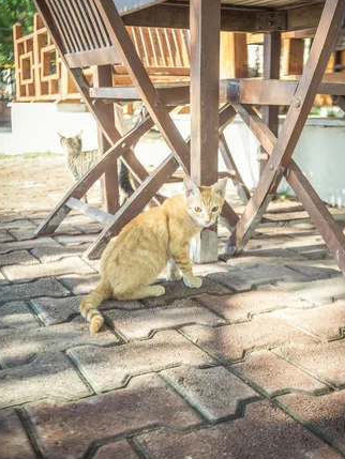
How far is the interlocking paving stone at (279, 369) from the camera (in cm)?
178.5
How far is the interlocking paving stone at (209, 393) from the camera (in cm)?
168.5
